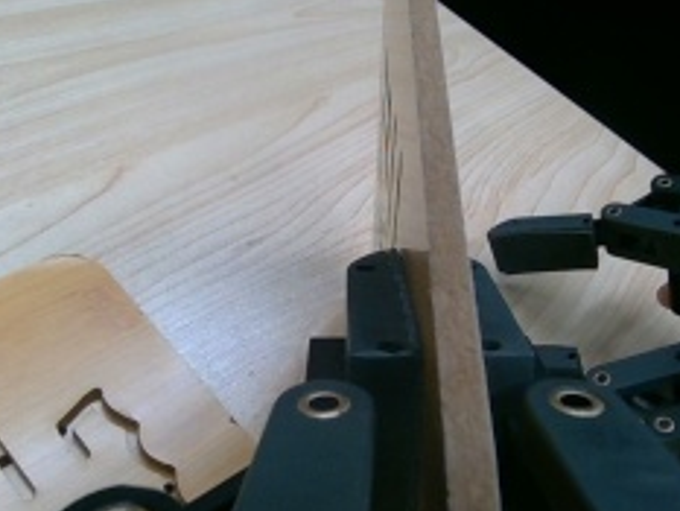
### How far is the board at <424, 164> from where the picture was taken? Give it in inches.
3.5 in

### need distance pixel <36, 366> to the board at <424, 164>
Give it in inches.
5.3 in

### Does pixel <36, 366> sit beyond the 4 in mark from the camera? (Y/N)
Y

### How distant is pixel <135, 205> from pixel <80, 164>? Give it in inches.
1.1 in

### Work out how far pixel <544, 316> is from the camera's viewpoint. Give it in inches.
10.3 in

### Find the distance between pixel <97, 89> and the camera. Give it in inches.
10.5 in

